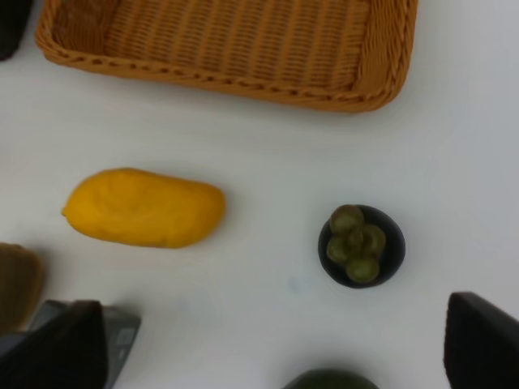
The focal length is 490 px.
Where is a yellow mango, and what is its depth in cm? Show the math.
Location: (126, 206)
Edges: (71, 195), (219, 222)
Size in the image = sqrt((219 - 71)^2 + (222 - 195)^2) = 150 px
Physical size ≈ 11.6 cm
Distance = focal length * physical size / size in the image = 490 * 11.6 / 150 = 37.9 cm
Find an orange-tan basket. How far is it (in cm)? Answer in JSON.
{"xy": [321, 54], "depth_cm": 45.9}
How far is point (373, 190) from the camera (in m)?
0.430
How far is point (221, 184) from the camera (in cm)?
43.4
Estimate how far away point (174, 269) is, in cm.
41.1
